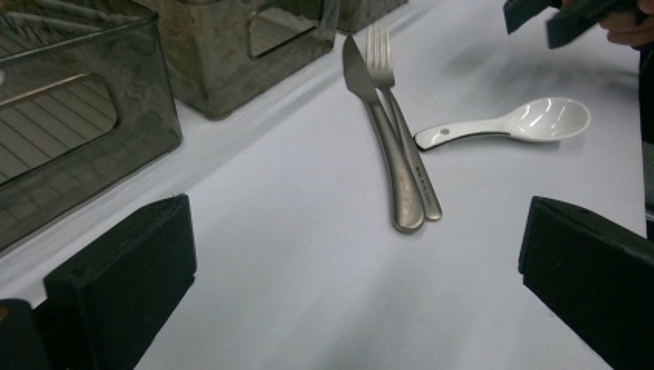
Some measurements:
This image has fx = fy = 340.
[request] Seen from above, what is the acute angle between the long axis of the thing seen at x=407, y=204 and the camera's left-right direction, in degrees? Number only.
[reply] 82
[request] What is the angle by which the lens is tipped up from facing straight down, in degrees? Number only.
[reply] 42
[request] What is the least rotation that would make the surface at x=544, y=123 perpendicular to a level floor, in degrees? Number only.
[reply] 65
